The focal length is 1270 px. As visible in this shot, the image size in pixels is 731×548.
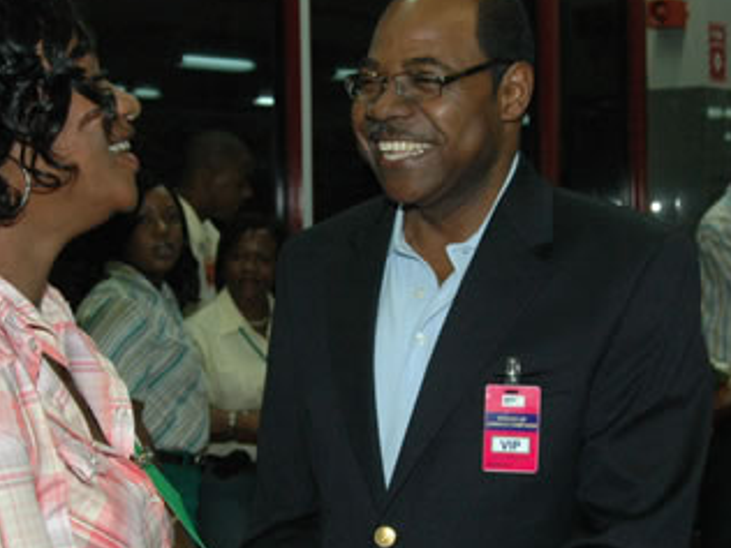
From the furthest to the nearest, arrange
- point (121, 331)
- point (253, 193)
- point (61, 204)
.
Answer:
point (253, 193) > point (121, 331) > point (61, 204)

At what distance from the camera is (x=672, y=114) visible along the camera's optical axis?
6.73 metres

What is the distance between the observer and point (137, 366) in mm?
3503

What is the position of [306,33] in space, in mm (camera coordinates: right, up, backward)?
(-240, 976, -5187)

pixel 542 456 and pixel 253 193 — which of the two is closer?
pixel 542 456

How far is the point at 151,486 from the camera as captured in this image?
145 cm

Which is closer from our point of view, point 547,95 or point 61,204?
point 61,204

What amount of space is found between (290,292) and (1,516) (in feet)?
2.48

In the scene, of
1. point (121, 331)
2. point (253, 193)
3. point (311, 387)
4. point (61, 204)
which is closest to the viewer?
point (61, 204)

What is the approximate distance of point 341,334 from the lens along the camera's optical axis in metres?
1.74

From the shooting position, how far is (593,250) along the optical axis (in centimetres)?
166

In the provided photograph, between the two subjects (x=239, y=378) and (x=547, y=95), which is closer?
(x=239, y=378)

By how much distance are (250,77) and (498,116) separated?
3.42 m

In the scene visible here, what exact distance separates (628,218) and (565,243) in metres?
0.09

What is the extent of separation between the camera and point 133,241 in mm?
3651

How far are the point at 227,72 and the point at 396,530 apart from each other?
363cm

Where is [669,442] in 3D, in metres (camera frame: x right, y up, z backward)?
(0.37, -0.21, -1.56)

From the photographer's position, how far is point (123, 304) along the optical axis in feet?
11.6

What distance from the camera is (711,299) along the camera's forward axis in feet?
18.7

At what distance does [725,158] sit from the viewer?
6.73 m

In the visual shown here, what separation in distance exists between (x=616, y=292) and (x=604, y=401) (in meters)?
0.14

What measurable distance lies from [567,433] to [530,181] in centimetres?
39

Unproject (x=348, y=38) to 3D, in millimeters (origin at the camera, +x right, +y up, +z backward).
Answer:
(-74, 999, -5413)
